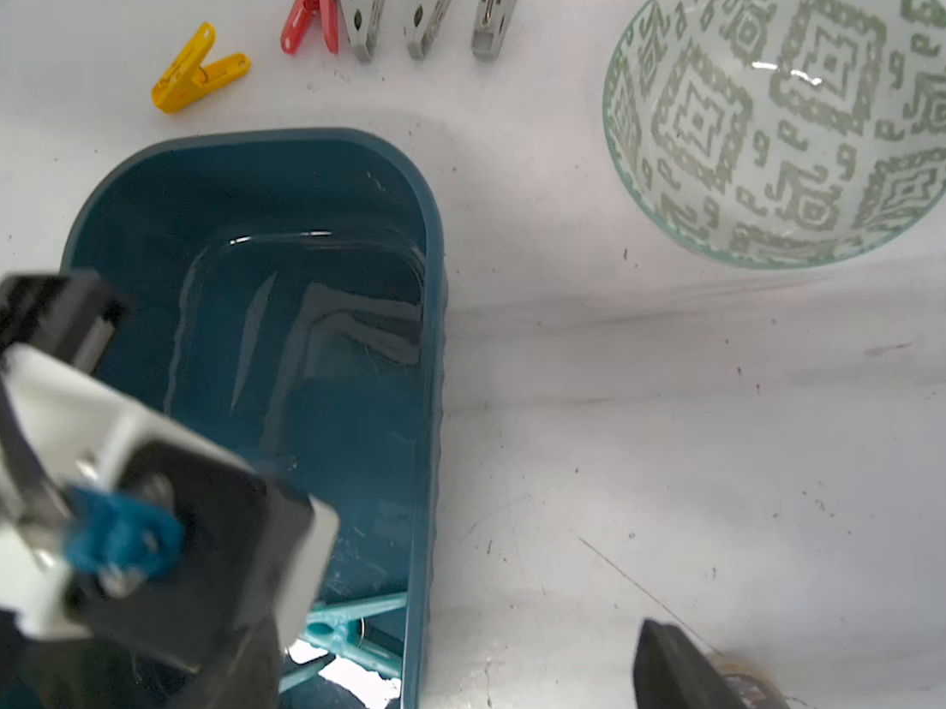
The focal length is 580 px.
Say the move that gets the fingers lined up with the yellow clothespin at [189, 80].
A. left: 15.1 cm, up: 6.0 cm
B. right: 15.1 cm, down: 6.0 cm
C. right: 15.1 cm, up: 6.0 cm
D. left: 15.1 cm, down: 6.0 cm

A

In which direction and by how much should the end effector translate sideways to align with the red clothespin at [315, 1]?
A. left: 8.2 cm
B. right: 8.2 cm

A

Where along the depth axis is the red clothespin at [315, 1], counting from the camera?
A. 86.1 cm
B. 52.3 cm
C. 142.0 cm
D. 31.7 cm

D

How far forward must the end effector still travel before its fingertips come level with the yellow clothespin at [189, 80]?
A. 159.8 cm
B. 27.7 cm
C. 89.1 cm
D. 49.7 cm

B

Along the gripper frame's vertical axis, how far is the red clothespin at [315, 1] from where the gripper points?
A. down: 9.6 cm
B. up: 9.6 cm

B

